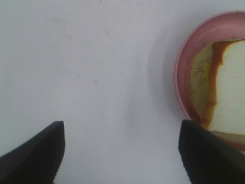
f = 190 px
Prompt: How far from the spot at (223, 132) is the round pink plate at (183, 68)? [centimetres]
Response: Approximately 10.6 centimetres.

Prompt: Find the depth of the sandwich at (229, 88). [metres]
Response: Approximately 0.263 metres.

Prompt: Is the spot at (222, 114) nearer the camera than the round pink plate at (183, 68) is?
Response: Yes.

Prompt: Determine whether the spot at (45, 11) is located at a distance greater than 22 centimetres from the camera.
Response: Yes.

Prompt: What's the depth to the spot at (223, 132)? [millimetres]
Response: Approximately 258 millimetres.

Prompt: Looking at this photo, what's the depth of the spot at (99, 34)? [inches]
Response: Approximately 12.4 inches.

